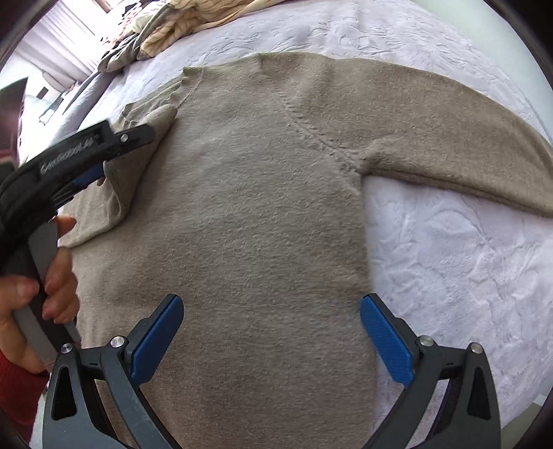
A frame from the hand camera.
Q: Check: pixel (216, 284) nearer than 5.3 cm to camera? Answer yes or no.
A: no
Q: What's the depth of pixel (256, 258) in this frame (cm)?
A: Roughly 13.1 cm.
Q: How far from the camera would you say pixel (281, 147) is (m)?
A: 0.150 m.
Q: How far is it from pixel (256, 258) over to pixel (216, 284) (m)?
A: Best guess: 0.032 m.
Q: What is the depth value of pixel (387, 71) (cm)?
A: Pixel (387, 71) sits about 14.5 cm away.
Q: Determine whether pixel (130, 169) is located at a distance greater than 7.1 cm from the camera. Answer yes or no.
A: yes
